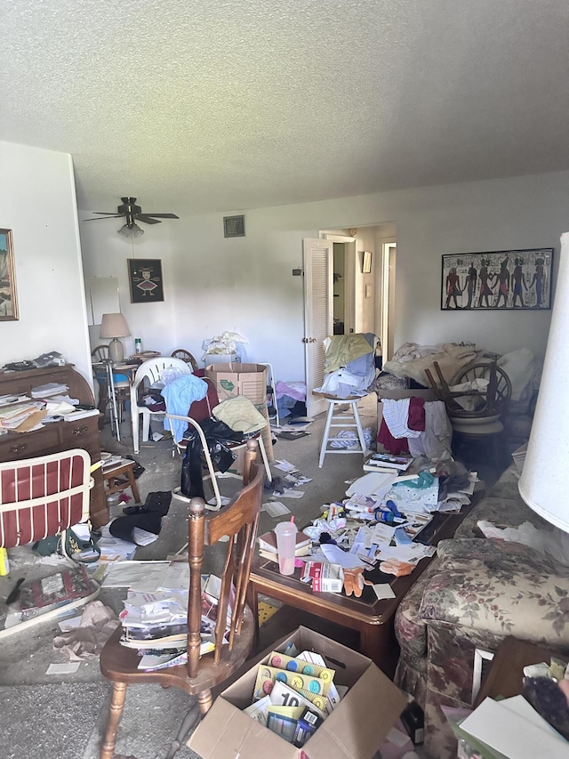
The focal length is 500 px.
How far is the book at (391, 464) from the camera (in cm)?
314.8
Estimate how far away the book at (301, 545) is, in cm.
206.2
